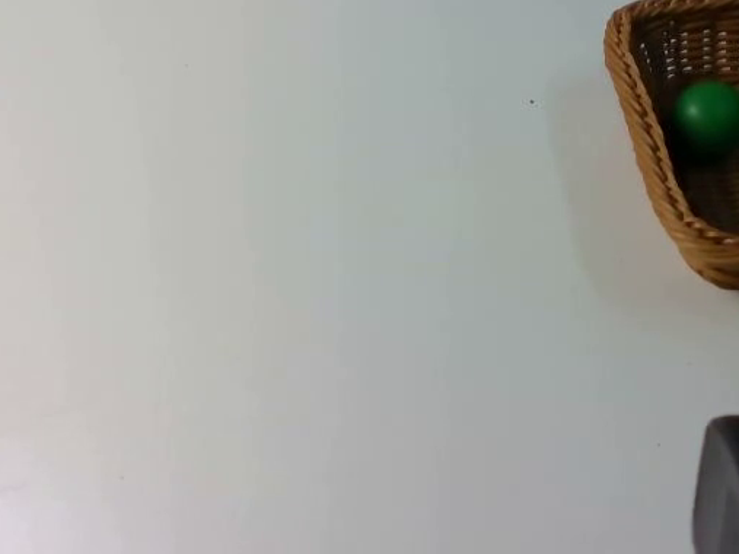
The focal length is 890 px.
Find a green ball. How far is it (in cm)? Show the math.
Location: (710, 112)
Edges: (712, 80), (712, 161)
Apparent size = 161 - 80 = 81 px
Actual size ≈ 4.5 cm
Depth = focal length * actual size / apparent size = 890 * 4.5 / 81 = 49.4 cm
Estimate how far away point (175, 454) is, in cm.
41.9
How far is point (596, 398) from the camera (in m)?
0.425
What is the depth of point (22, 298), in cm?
48.6
